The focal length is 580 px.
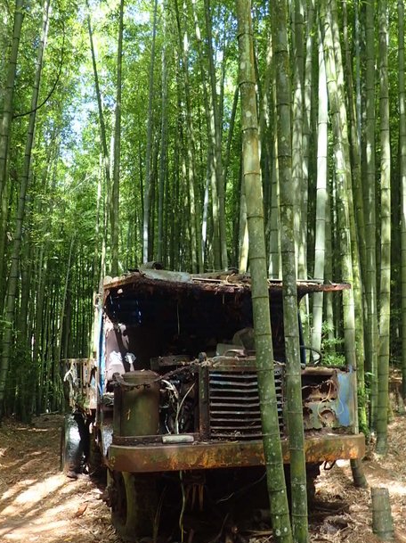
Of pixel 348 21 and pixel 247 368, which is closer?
pixel 247 368

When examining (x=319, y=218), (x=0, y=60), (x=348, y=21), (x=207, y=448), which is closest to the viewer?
(x=207, y=448)

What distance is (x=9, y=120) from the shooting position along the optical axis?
19.0 feet

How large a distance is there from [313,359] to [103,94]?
26.9 ft

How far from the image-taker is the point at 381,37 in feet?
17.5

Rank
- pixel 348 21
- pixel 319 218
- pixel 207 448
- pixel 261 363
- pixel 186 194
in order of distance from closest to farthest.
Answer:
1. pixel 261 363
2. pixel 207 448
3. pixel 319 218
4. pixel 348 21
5. pixel 186 194

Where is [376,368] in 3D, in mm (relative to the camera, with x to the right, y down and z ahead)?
(1619, 908, 5322)

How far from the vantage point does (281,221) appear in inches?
102

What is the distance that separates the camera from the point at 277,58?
8.19 ft

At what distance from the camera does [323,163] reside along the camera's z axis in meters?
5.25

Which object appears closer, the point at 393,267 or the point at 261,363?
the point at 261,363

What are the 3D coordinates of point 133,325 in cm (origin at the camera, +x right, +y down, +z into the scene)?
(-56, 44, 472)

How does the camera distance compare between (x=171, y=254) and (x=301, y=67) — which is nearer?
(x=301, y=67)

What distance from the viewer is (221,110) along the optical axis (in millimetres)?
7676

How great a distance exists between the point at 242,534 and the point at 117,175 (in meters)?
6.29

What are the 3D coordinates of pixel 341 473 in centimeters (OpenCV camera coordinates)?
(121, 176, 494)

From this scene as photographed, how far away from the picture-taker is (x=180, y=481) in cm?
349

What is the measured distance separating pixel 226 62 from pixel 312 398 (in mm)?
7617

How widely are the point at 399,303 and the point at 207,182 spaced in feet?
11.6

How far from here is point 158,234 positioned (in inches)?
389

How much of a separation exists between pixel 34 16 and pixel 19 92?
1084 millimetres

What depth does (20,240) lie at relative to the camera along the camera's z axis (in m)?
7.15

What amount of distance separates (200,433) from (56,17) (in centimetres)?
795
